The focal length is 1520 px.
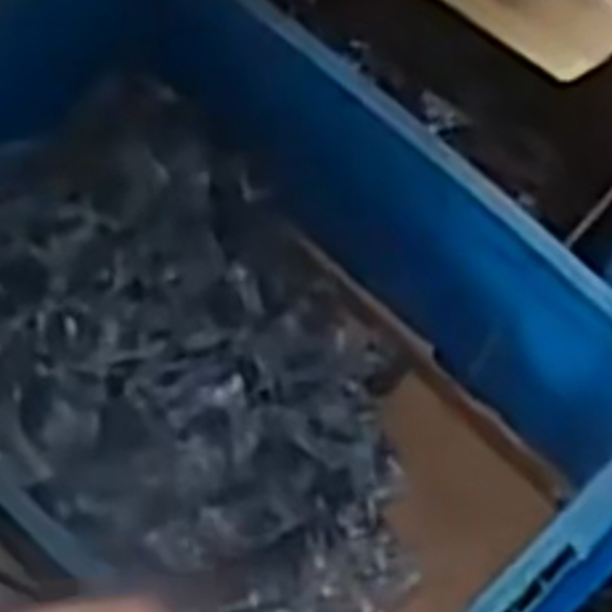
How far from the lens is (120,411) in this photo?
145.2cm

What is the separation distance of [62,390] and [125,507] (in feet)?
0.423

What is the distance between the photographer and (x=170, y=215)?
1.460 meters

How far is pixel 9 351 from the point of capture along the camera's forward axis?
4.606ft

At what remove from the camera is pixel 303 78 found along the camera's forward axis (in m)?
1.246

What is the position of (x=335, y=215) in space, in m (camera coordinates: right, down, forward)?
(0.027, -0.086, 1.447)

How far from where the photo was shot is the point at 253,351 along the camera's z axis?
1.481 meters

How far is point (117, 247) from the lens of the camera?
1.441 m

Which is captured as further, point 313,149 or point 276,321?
point 276,321

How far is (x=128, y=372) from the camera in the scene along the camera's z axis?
145.4 cm

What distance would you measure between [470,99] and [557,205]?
0.134 m

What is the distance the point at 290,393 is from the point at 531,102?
0.360 meters

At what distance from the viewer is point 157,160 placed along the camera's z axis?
1.446m

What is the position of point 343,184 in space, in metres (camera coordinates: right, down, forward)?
(0.033, -0.110, 1.382)

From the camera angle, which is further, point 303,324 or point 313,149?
point 303,324

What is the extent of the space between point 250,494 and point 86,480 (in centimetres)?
15.8

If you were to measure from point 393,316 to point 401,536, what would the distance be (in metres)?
0.213

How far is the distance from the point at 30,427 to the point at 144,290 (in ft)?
0.560

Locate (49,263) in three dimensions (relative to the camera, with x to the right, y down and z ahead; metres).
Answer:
(-0.241, -0.040, 1.417)

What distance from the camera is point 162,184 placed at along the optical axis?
1.452 metres

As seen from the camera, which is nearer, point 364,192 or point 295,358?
point 364,192
